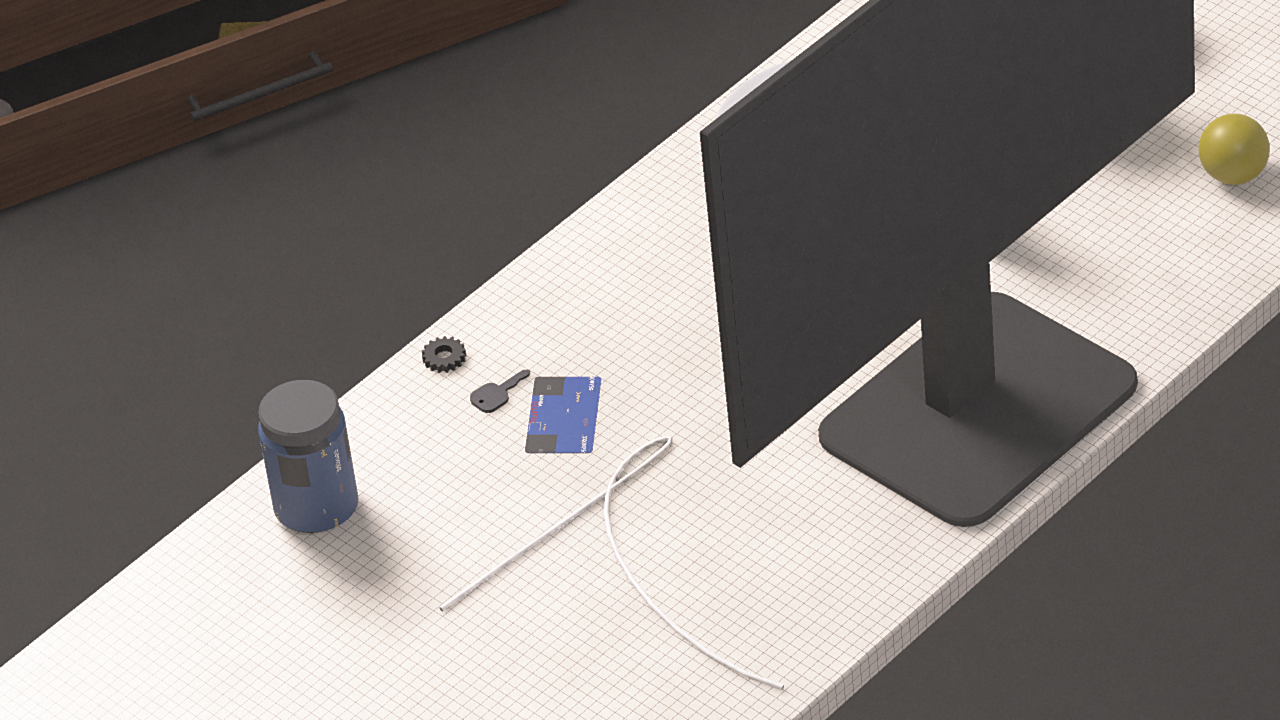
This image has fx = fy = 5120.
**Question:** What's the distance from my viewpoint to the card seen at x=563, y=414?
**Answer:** 13.3 feet

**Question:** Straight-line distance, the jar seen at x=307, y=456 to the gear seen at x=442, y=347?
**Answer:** 0.8 feet

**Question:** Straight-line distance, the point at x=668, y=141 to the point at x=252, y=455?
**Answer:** 3.8 feet

